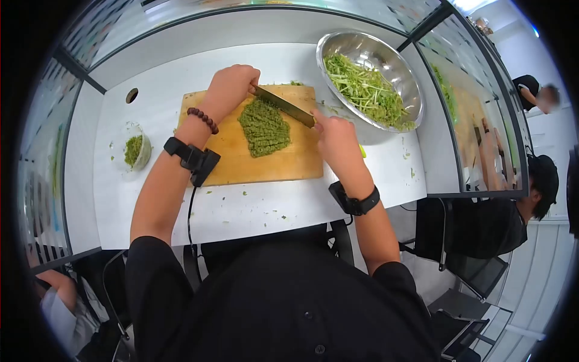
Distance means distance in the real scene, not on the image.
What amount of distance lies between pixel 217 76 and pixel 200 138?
0.126 metres

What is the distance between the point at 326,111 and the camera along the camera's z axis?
16.50 inches

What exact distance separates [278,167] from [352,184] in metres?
0.154

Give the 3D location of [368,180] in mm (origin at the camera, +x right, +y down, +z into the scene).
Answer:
(120, -19, 310)

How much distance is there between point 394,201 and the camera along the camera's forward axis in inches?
18.23

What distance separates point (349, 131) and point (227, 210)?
283 mm

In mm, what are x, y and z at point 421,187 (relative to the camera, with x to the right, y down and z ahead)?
(370, -11, 476)

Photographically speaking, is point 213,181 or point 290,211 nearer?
point 213,181

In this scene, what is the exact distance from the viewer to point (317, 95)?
0.415 metres

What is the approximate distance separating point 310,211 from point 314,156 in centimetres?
11.8

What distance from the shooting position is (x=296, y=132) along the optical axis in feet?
1.240

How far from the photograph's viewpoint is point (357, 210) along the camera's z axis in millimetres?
317

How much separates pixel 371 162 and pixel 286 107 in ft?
0.815

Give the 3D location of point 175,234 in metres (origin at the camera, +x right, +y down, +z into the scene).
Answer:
(-0.275, 0.095, 0.334)

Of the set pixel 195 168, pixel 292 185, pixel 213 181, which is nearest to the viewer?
pixel 195 168

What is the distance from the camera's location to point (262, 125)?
359 millimetres

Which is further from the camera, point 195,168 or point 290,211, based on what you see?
point 290,211

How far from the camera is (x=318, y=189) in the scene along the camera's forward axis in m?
0.402

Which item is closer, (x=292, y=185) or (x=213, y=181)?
(x=213, y=181)

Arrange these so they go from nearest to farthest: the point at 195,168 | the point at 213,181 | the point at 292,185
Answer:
the point at 195,168 < the point at 213,181 < the point at 292,185

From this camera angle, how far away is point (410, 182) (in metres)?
0.464

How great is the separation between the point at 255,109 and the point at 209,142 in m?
0.119

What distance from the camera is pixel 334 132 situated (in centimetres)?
29.5
